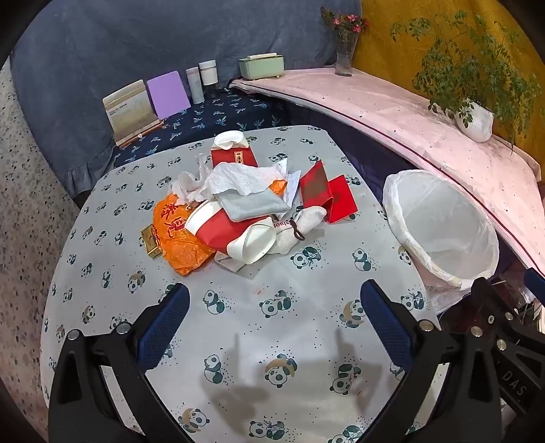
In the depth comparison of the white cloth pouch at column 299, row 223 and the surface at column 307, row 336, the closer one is the surface at column 307, row 336.
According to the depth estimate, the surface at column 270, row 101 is 763 millimetres from the camera.
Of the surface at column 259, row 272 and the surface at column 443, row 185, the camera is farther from the surface at column 443, row 185.
